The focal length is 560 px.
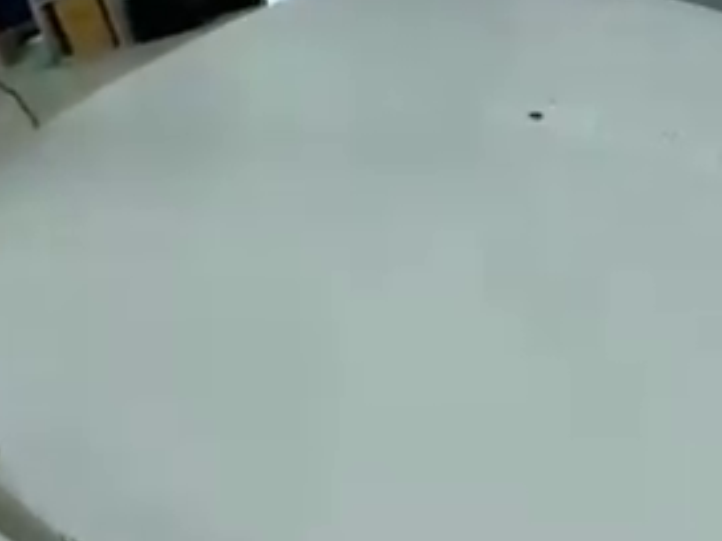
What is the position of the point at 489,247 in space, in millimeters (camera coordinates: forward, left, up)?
(252, -58, 12)

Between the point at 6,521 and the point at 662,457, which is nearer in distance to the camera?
the point at 6,521

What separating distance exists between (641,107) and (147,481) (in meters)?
0.403

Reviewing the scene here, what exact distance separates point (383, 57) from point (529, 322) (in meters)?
0.363

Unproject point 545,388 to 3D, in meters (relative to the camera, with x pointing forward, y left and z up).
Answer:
(0.187, -0.065, -0.038)

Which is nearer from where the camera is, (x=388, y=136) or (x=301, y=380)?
(x=301, y=380)

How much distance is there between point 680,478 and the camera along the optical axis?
15.2 centimetres

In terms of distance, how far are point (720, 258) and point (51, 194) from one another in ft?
1.436

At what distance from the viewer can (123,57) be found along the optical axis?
4084 mm

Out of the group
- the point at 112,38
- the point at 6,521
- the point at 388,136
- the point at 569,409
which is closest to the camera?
the point at 6,521

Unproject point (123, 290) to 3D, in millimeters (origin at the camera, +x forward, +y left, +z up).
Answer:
(263, 117, -7)

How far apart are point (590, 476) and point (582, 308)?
0.076 metres

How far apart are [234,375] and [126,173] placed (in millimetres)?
241

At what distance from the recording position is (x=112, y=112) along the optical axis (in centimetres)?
51.6

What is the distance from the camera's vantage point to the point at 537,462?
0.537 ft

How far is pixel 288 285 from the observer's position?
0.247 m

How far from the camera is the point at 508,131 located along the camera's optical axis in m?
0.346

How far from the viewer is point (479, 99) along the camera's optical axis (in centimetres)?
39.3

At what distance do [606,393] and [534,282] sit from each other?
62mm

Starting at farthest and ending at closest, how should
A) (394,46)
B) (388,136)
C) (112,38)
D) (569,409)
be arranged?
(112,38)
(394,46)
(388,136)
(569,409)

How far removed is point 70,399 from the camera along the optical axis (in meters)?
0.209

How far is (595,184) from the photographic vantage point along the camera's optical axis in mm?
289
